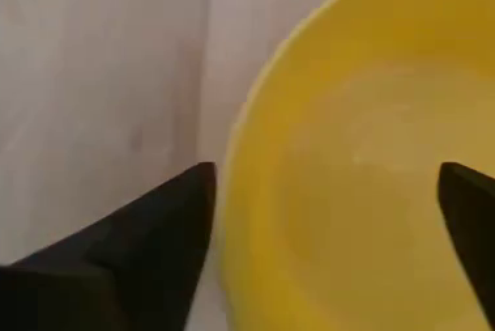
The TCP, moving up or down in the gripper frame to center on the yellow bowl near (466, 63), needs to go 2.5 centimetres up.
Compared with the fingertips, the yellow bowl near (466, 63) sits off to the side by 4.3 centimetres to the right.
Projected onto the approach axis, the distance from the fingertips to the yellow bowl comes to 3.0 centimetres.
